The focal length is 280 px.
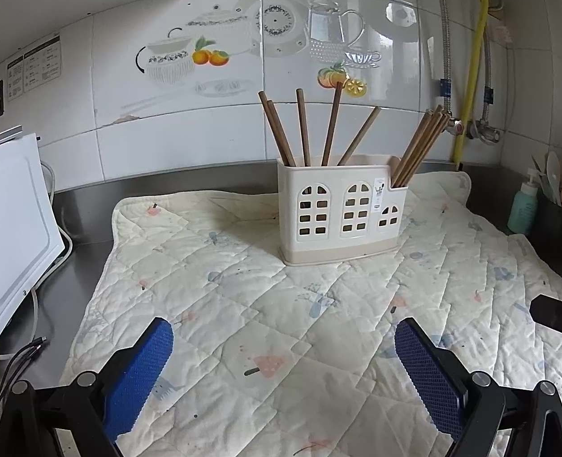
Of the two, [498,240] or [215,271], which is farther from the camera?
[498,240]

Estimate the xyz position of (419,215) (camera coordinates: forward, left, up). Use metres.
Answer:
(0.538, -0.295, 0.031)

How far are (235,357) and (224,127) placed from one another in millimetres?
387

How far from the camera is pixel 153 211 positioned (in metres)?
0.47

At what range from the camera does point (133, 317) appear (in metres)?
0.29

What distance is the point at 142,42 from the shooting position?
37.0cm

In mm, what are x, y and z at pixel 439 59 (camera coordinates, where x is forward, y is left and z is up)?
(456, -351, 382)

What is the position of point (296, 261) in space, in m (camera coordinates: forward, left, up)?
(0.391, -0.022, -0.046)

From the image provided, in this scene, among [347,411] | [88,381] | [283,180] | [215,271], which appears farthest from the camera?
[215,271]

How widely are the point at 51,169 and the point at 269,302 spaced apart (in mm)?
531

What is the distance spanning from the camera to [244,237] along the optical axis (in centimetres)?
47.1

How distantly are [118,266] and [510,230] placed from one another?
825 mm

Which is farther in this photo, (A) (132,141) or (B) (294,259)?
(A) (132,141)

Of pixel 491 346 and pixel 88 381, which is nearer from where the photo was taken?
pixel 88 381

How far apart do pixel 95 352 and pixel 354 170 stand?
382 millimetres

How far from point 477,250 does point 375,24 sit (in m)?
0.47

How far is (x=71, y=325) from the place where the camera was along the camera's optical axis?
284mm

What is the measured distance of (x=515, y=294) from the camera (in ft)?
0.95

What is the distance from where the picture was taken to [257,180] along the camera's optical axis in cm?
50.1

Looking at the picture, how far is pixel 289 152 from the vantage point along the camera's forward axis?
319mm

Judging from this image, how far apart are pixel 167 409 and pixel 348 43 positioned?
60.8 centimetres

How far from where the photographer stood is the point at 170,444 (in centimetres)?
15.7

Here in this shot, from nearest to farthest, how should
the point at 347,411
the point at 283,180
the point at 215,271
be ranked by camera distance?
the point at 347,411 < the point at 283,180 < the point at 215,271
